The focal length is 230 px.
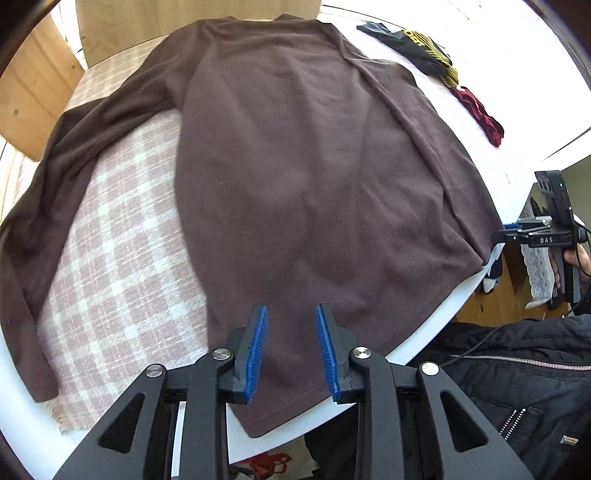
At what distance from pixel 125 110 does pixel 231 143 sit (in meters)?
0.13

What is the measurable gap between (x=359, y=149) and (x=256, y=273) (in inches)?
5.74

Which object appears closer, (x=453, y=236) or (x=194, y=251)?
(x=194, y=251)

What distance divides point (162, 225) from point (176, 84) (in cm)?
16.3

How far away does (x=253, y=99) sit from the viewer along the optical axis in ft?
0.60

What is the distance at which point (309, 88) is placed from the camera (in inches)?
7.97

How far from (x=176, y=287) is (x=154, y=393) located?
0.312ft

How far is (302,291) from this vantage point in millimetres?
153

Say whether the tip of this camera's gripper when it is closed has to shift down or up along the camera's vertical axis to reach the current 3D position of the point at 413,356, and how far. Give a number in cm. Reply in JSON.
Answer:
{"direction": "down", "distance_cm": 6.0}

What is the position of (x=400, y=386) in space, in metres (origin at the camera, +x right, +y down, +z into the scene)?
(0.037, 0.048, 0.062)

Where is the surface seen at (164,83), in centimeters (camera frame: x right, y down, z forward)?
(-13.5, -17.6, 16.5)

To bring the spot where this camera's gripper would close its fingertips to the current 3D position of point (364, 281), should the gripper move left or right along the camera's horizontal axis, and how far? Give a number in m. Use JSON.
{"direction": "right", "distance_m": 0.054}

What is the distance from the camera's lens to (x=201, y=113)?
0.17 meters

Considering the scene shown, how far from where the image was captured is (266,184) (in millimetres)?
163

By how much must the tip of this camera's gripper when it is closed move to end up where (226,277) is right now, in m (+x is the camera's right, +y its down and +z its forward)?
(-0.043, -0.016, 0.014)

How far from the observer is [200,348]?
13.2cm

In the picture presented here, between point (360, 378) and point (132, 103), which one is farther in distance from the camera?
point (132, 103)

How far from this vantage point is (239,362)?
2.88 inches

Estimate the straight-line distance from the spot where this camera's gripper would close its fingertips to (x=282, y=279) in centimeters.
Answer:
2.6

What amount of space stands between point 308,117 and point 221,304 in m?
0.18

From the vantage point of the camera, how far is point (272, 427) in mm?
125

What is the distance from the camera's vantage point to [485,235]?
0.676 feet

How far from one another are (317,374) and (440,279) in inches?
5.60

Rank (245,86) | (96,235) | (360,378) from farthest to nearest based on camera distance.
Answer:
(245,86), (96,235), (360,378)

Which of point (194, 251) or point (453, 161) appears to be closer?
point (194, 251)

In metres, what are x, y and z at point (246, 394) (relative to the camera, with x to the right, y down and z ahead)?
(-0.015, 0.047, 0.062)

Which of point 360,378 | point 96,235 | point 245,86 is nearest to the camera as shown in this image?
point 360,378
